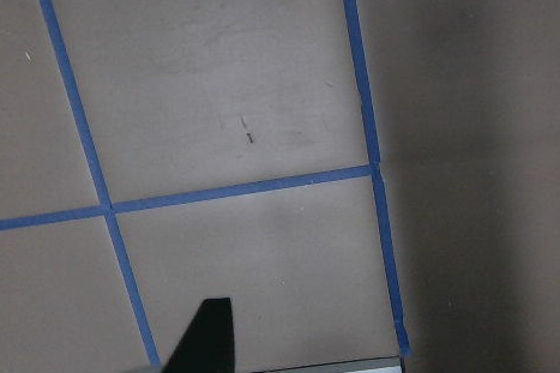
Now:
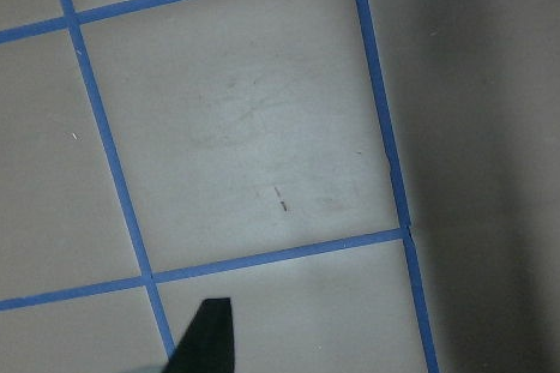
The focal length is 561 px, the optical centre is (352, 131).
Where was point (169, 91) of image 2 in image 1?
[130, 11]
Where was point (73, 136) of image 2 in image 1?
[27, 56]
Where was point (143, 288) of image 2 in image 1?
[102, 218]
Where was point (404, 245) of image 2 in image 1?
[373, 182]
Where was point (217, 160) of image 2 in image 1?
[180, 87]
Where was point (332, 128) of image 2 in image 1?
[302, 58]
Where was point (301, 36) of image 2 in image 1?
out of view
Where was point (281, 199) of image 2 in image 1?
[247, 131]
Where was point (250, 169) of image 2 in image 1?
[214, 98]
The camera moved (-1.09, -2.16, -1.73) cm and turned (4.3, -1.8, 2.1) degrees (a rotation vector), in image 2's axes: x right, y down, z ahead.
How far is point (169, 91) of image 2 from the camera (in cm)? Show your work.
Match in image 1: (130, 11)
Lens distortion: small
Without the rotation = (130, 11) rotated by (-4.3, 1.8, -2.1) degrees = (149, 63)
Disparity in y = 63 - 91 = -28 px
Pixels from centre = 63 - 131 = -68 px
Depth = (focal length * move down - pixels from centre * move ahead) / disparity = (561 * (-2.16) - (-68) * (-1.73)) / (-28) = (-1211.76 - 117.64) / (-28) = -1329.4 / (-28) = 47.5 cm
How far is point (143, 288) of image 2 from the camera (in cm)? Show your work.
Match in image 1: (102, 218)
Lens distortion: small
Without the rotation = (102, 218) rotated by (-4.3, 1.8, -2.1) degrees = (123, 269)
Disparity in x = 123 - 143 = -20 px
Pixels from centre = 123 - 352 = -229 px
Depth = (focal length * move right - pixels from centre * move ahead) / disparity = (561 * (-1.09) - (-229) * (-1.73)) / (-20) = (-611.49 - 396.17) / (-20) = -1007.66 / (-20) = 50.4 cm
